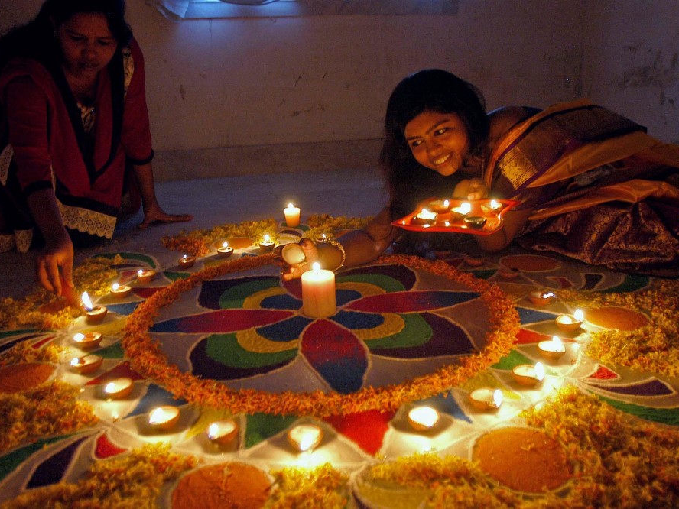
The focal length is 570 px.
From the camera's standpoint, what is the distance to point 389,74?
5.23 m

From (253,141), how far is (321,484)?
14.1ft

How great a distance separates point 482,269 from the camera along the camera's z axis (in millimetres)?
2526

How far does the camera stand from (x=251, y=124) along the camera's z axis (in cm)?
512

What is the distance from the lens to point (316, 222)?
3.37 meters

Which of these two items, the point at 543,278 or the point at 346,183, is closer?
the point at 543,278

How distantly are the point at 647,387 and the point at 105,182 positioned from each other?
2836 millimetres

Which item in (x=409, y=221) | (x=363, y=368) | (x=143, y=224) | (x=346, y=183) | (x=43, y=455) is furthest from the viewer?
(x=346, y=183)

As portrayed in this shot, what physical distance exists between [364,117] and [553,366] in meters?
3.98

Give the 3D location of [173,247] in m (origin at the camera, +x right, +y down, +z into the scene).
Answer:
(-0.86, -0.04, 3.02)

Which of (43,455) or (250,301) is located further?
(250,301)

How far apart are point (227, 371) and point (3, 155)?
2012mm

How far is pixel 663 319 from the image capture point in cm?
189

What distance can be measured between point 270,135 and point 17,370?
12.2 ft

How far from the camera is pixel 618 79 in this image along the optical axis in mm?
4925

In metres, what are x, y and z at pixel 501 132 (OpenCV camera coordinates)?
(0.72, -0.54, 2.51)

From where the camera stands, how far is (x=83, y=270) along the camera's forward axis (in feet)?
8.84

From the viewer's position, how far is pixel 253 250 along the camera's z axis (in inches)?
116

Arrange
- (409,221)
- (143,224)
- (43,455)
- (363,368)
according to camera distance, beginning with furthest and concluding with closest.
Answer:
(143,224)
(409,221)
(363,368)
(43,455)

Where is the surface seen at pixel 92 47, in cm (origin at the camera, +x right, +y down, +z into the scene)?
(-112, -94, 264)

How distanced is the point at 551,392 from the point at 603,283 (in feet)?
3.07

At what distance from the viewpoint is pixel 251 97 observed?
5057 mm
